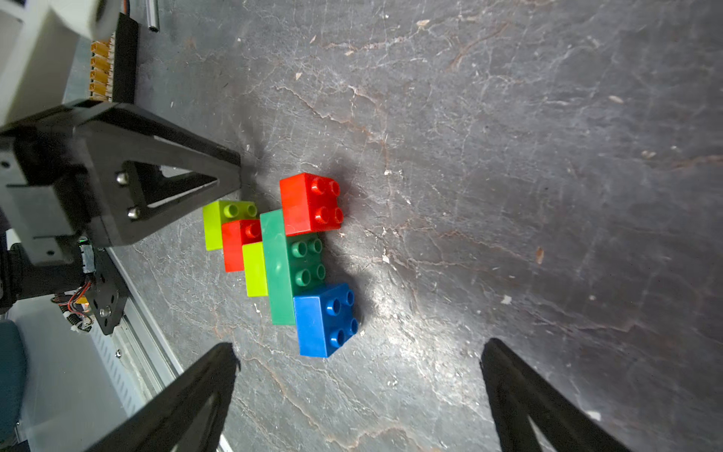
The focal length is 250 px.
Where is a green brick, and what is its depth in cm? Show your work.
Location: (292, 255)
Edge pixels: (266, 269), (321, 263)
Size in the image = sqrt((321 - 266)^2 + (269 - 263)^2) = 55 px
True size ≈ 3.4 cm
Distance from the camera = focal length * true size / size in the image = 250 * 3.4 / 55 = 15.5 cm
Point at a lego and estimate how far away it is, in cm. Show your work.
Location: (327, 324)
Edge pixels: (297, 325), (354, 317)
Size in the image = sqrt((354 - 297)^2 + (325 - 317)^2) = 58 px
True size ≈ 3.4 cm
Distance from the camera = focal length * true size / size in the image = 250 * 3.4 / 58 = 14.7 cm
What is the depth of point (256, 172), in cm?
20.4
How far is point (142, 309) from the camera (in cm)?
29.2
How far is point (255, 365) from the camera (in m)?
0.205
